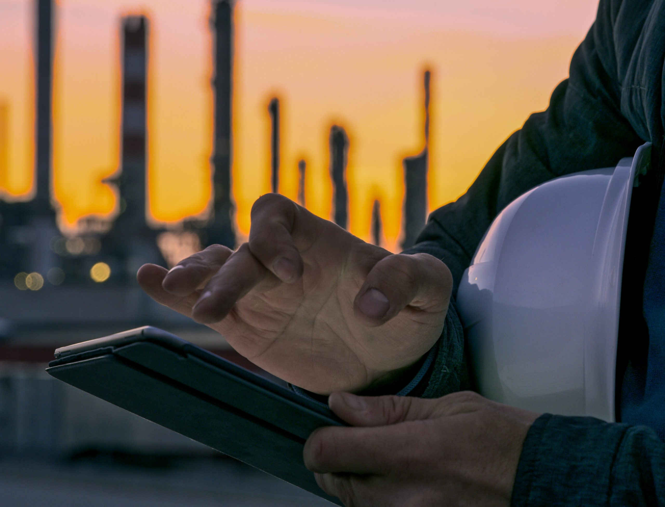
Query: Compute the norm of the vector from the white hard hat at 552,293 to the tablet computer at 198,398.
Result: roughly 315 millimetres
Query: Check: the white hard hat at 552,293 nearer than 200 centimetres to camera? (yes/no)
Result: Yes.
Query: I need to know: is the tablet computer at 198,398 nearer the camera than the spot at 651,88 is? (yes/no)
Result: Yes.
